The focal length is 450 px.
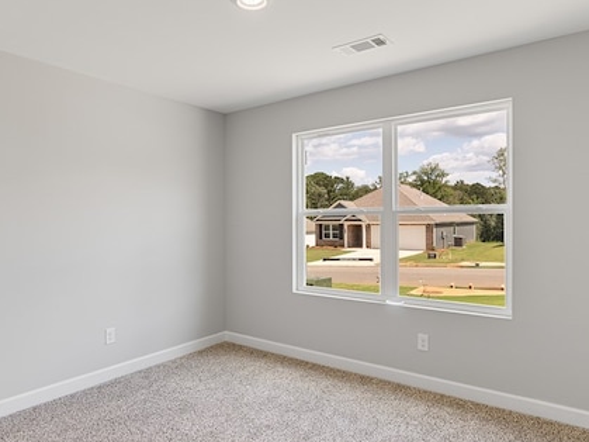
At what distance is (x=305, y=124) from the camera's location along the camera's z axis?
403cm

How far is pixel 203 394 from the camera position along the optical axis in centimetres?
320

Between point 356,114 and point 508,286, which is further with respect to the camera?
point 356,114

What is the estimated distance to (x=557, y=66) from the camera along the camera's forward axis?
288 centimetres

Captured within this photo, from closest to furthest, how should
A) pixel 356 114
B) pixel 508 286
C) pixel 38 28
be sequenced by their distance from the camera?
pixel 38 28 < pixel 508 286 < pixel 356 114

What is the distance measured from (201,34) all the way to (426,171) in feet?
6.28

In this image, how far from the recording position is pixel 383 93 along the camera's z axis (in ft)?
11.8

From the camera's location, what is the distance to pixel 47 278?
3.08 meters

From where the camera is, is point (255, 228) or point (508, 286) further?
point (255, 228)

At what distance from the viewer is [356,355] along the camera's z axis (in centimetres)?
374

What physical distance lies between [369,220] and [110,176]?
6.98 feet

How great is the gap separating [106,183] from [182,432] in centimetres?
194

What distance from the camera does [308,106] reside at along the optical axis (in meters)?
4.01

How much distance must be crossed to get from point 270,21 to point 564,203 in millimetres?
2064

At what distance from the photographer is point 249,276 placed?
4413mm

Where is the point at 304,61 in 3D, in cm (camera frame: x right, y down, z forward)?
(6, -111, 317)

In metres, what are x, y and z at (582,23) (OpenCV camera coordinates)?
(1.62, -1.11, 2.68)

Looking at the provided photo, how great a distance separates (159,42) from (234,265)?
2351mm

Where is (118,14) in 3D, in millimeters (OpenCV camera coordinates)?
(-945, -1105, 2377)

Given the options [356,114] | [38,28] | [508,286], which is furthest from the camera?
[356,114]

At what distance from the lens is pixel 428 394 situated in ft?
10.7

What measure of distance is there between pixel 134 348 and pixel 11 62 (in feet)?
7.57

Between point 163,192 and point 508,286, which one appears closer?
point 508,286
